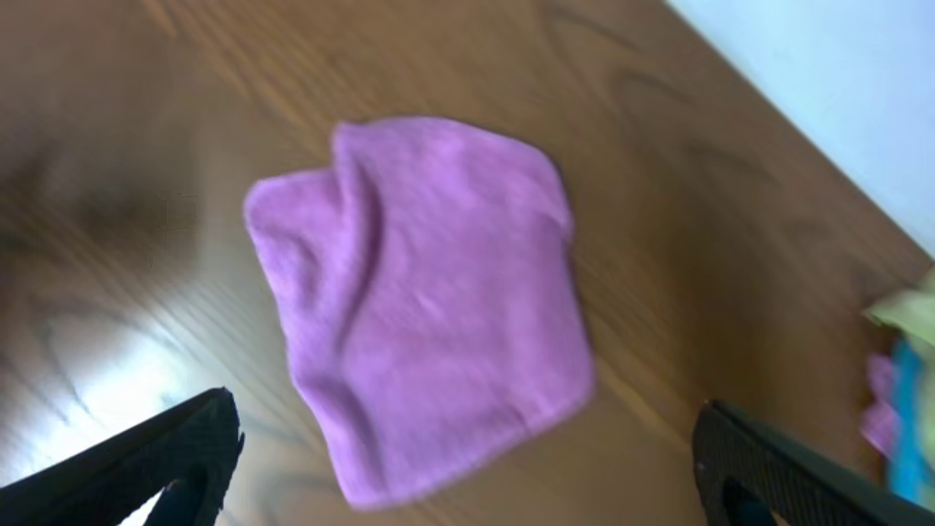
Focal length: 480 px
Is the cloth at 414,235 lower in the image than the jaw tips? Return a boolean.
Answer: false
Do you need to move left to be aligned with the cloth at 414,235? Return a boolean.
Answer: true
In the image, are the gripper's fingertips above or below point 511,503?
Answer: above
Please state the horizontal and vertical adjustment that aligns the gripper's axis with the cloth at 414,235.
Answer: 1.7 inches left, then 2.9 inches down
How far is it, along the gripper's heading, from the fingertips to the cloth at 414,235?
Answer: 11.7 inches
